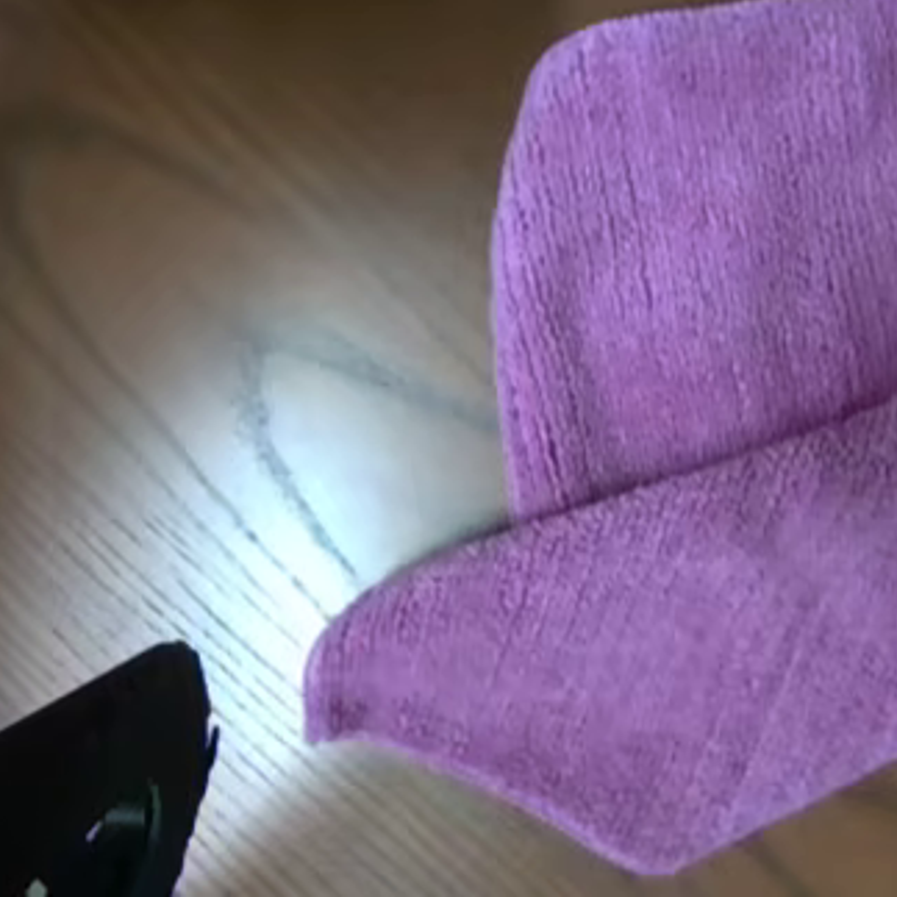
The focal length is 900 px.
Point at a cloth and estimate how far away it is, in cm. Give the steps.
Pixel: (803, 317)
Opposite edges: (606, 23), (773, 819)
Span in the image = sqrt((773 - 606)**2 + (819 - 23)**2) = 813 px
Real span ~ 23.1 cm
Depth = focal length * real span / span in the image = 900 * 23.1 / 813 = 25.6 cm
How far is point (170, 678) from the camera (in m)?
0.087
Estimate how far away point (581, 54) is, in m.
0.252
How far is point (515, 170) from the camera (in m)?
0.258
